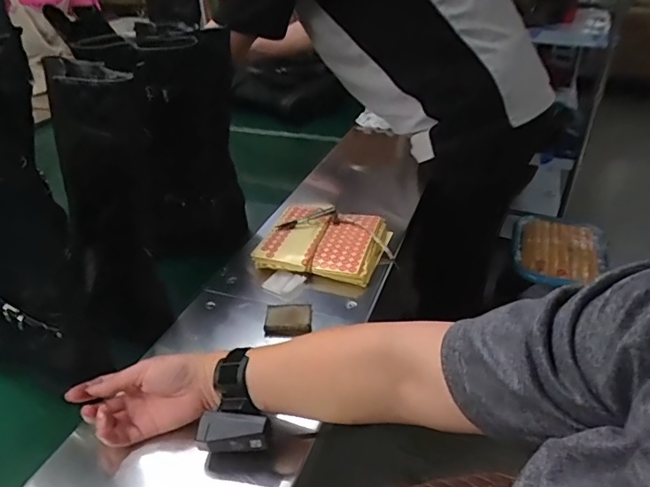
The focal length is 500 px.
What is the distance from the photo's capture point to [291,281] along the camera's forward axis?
72.5 centimetres

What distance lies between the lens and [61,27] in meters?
1.11

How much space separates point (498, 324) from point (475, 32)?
0.72m

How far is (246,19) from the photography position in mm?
930

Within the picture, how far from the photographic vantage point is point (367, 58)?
0.95 meters

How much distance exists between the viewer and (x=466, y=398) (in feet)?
1.12

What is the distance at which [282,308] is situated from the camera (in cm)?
66.8

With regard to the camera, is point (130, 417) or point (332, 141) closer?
point (130, 417)

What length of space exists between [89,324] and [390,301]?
145.8 cm

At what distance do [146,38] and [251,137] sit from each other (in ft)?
2.00

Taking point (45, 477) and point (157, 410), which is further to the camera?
point (45, 477)

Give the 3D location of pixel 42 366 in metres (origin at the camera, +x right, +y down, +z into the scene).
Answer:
(-0.321, 0.139, 0.565)

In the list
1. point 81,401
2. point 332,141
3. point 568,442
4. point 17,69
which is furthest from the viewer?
point 332,141

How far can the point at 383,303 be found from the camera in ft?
6.46

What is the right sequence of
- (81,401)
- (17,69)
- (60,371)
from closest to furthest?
(81,401) < (60,371) < (17,69)

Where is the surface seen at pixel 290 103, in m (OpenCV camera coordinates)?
(-0.095, -0.381, 1.353)

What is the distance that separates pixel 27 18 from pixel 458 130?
1.19 m

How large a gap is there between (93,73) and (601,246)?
143.7cm

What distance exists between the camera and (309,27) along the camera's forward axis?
3.292 feet

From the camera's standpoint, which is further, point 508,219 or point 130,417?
point 508,219

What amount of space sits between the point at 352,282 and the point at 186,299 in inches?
10.39

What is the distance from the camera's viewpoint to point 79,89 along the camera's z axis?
509 millimetres

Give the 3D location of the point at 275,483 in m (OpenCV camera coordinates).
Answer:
(-0.050, 0.242, 0.504)
